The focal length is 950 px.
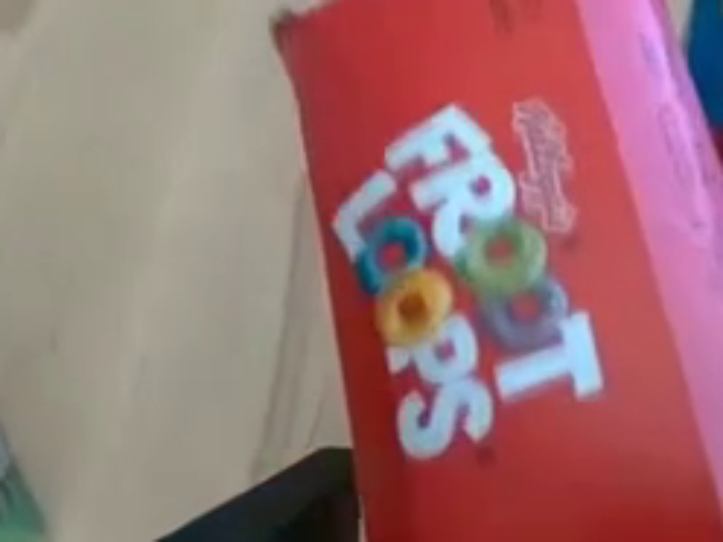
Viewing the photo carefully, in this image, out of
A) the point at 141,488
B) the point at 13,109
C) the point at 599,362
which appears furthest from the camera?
the point at 13,109

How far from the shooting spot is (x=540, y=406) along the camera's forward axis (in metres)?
0.072

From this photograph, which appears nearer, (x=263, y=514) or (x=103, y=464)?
(x=263, y=514)

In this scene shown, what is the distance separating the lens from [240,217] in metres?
0.237

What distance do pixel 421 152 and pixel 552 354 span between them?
0.87 inches

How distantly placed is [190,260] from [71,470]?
54 millimetres

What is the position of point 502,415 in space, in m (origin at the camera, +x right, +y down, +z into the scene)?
(0.011, 0.011, 0.073)

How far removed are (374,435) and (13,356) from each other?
171 mm

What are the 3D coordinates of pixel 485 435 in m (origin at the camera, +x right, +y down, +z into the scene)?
(0.010, 0.013, 0.073)

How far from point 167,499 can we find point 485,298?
150 mm

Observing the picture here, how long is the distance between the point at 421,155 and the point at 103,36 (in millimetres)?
204

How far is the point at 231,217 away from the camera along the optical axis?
23.7cm

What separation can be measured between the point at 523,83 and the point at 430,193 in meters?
0.013

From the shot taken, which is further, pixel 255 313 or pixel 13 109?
pixel 13 109

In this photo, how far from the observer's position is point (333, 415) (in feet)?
0.692

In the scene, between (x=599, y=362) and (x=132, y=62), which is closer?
(x=599, y=362)

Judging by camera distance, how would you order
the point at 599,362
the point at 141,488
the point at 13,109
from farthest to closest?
the point at 13,109
the point at 141,488
the point at 599,362

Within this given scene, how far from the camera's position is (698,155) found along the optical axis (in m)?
0.081

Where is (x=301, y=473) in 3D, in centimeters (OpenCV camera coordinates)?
(-0.6, 2.1, 10.1)

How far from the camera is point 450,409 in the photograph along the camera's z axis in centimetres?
7.5

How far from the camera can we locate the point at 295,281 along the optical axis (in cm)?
22.7

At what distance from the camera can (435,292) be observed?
0.260ft

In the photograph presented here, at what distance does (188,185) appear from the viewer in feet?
0.798
